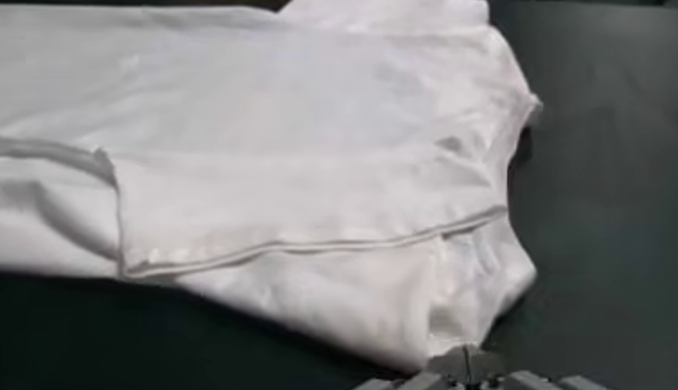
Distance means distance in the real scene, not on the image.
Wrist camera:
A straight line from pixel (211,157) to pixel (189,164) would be 1.4 cm long.
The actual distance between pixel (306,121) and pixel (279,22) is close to 17.8 cm.
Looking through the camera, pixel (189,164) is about 35.2 cm away.
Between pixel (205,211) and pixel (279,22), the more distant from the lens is pixel (279,22).
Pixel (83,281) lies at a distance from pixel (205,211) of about 6.7 cm.
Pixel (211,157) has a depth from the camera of 36.0 cm.
